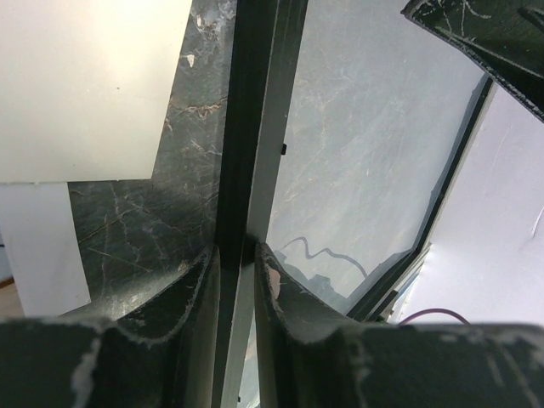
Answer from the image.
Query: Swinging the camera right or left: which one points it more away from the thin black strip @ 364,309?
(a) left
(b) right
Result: a
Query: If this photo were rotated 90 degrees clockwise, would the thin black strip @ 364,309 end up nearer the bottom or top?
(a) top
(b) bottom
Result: b
